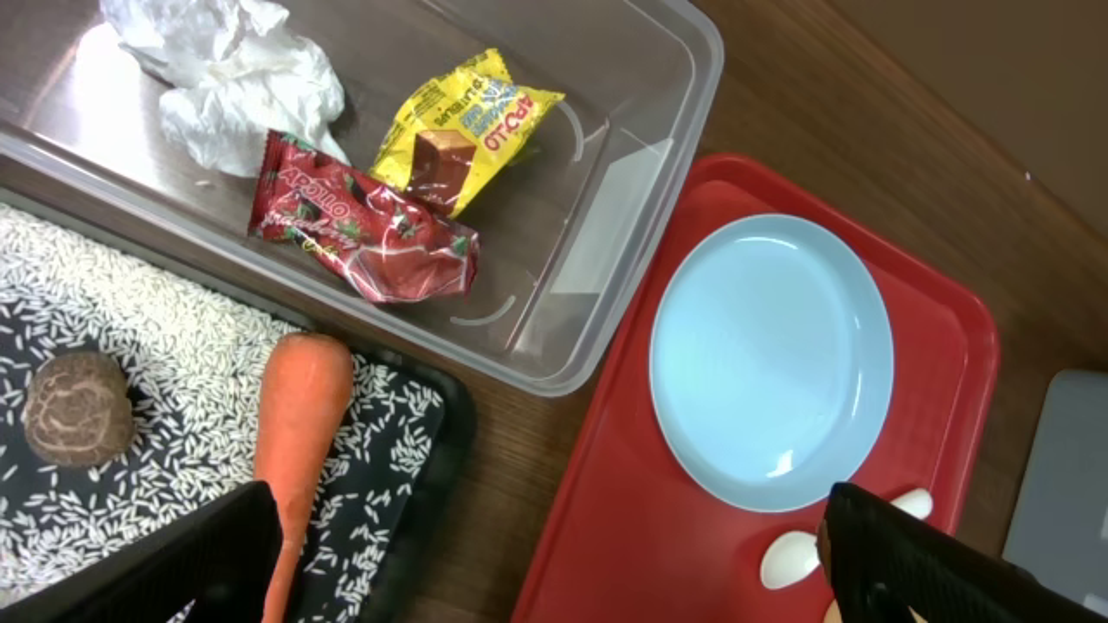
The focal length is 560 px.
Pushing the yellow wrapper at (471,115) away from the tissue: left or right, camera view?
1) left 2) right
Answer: 2
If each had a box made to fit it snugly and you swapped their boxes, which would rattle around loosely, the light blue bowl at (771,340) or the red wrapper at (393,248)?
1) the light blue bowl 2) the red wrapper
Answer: 2
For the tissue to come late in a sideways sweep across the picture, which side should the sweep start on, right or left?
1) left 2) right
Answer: 2
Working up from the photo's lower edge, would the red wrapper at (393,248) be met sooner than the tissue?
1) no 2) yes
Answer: 2
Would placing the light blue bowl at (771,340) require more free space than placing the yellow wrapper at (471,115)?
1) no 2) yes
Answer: 2
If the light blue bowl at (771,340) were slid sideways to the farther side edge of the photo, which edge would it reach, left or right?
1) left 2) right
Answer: 1
